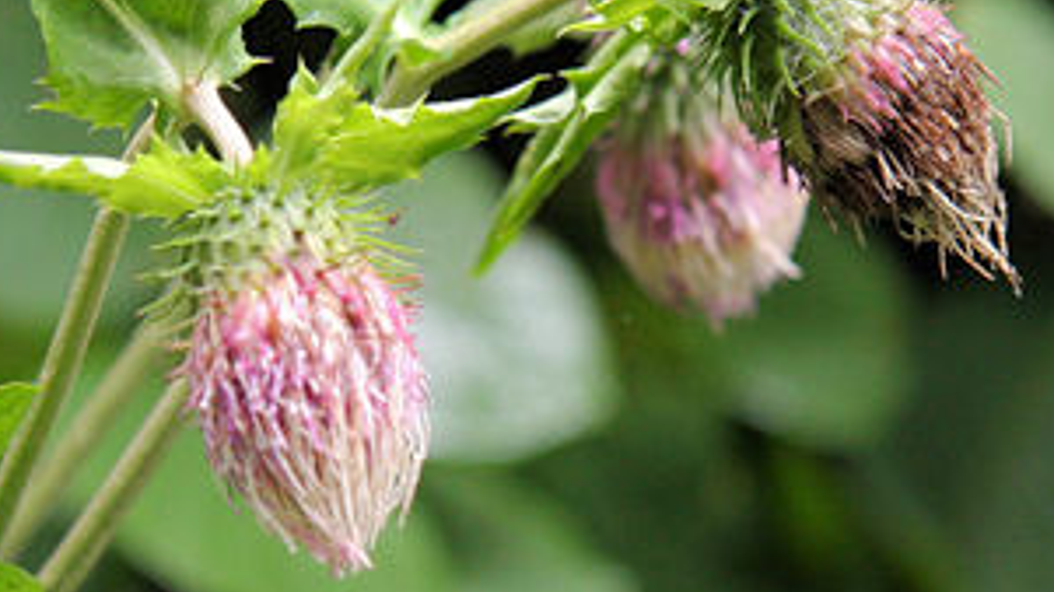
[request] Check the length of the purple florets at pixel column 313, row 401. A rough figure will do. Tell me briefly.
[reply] My estimate is 2 centimetres.
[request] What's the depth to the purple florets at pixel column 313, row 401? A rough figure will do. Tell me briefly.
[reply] That's 18 centimetres.
